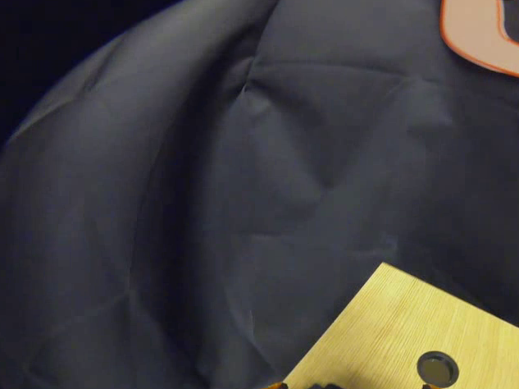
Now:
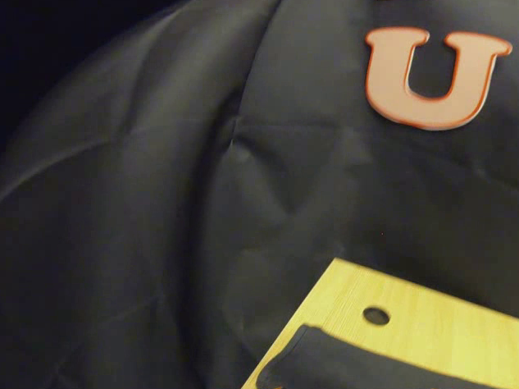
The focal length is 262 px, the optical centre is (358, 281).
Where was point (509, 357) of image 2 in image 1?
out of view
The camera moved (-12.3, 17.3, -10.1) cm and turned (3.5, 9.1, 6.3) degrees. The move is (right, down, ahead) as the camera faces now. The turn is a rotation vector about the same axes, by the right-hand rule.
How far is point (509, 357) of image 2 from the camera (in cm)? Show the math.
Same point in image 1: out of view, so can't triangulate
Estimated depth ~ 47.5 cm
